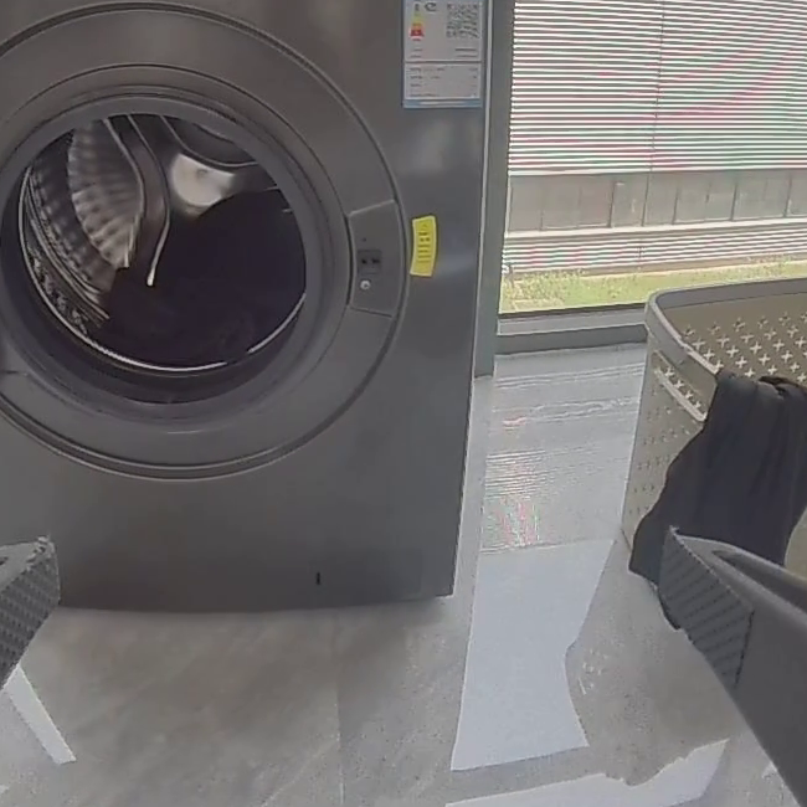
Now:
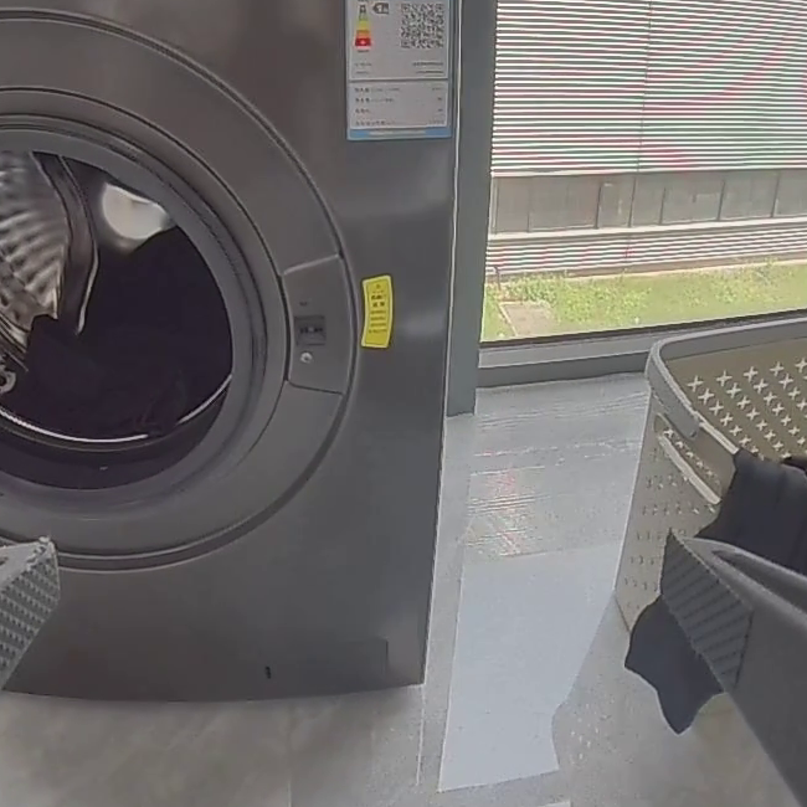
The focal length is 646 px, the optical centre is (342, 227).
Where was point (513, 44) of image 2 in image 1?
[531, 43]
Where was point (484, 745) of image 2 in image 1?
[505, 651]
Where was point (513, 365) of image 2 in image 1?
[529, 334]
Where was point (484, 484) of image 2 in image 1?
[503, 437]
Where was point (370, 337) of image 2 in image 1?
[417, 266]
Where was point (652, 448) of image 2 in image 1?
[650, 390]
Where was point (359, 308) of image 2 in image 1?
[409, 242]
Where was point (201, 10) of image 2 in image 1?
[293, 6]
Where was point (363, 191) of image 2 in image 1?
[414, 149]
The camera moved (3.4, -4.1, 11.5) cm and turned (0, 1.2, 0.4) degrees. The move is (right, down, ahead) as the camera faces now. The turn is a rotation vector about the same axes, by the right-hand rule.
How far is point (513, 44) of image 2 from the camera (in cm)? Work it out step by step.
Same point in image 1: (531, 43)
Lens distortion: too large to triangulate
Depth by eye: about 100.0 cm
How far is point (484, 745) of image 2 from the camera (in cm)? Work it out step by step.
Same point in image 1: (505, 651)
Lens distortion: too large to triangulate
Depth by eye: about 54.3 cm
